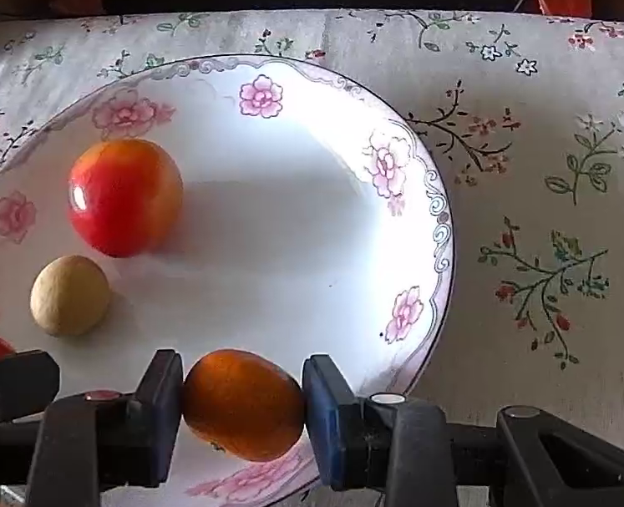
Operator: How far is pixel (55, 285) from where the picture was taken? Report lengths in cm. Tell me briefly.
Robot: Depth: 20.3 centimeters.
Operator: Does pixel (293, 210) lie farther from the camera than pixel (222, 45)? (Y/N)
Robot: N.
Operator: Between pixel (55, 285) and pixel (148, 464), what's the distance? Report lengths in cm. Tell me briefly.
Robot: It's about 12.7 centimeters.
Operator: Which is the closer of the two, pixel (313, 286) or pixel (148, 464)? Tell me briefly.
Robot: Pixel (148, 464) is nearer the lens.
